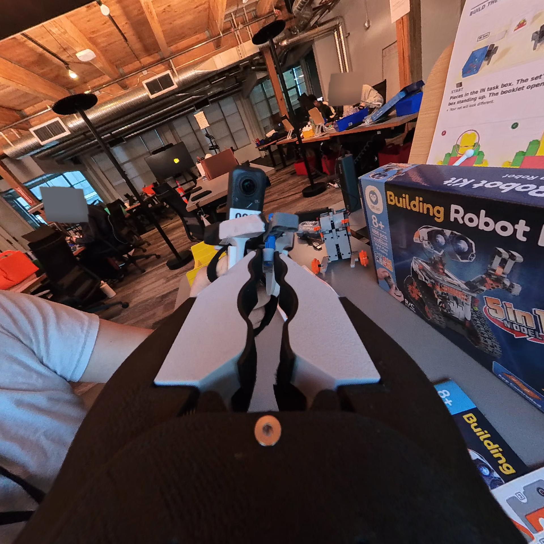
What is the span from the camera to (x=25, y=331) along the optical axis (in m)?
0.33

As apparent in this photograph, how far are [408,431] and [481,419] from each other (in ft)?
0.98

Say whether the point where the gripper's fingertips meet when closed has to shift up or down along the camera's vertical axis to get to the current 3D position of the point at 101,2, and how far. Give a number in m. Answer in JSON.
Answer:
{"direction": "up", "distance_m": 3.701}

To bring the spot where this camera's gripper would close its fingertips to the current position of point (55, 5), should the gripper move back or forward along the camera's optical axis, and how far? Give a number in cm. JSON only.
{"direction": "forward", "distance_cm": 167.8}

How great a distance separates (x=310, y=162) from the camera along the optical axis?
14.152 ft

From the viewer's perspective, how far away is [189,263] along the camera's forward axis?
304.8 cm

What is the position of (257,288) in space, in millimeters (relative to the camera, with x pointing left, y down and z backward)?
(15, 17, -237)

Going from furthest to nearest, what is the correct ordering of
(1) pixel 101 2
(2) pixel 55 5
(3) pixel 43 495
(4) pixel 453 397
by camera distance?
(1) pixel 101 2 > (2) pixel 55 5 > (3) pixel 43 495 > (4) pixel 453 397

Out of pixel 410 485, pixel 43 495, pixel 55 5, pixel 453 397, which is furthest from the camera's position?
pixel 55 5

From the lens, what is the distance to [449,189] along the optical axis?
0.22 metres

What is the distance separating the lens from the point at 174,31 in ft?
16.04

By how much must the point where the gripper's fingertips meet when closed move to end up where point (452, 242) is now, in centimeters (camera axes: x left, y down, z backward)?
(-19.4, -1.8, -9.0)

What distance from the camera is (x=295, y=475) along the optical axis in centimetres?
4.4

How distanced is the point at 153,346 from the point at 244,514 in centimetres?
5.2

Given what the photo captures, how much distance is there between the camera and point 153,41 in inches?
189.81

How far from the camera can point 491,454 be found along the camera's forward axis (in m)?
0.23

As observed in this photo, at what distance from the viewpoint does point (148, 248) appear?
4.63 meters

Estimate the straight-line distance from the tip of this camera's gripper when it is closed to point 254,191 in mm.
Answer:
152

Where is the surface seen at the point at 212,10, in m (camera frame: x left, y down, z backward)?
(1.162, -5.147, -4.490)

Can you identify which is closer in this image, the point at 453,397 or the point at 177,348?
the point at 177,348

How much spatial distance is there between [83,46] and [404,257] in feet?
18.89

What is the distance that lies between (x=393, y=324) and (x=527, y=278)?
8.43 inches

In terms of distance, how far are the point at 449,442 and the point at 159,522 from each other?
0.199ft

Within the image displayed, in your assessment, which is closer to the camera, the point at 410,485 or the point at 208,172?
the point at 410,485

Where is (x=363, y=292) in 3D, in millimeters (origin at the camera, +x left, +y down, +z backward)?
(-188, 42, -472)

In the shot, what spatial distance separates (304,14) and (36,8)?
17.474 feet

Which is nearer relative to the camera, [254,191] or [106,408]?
[106,408]
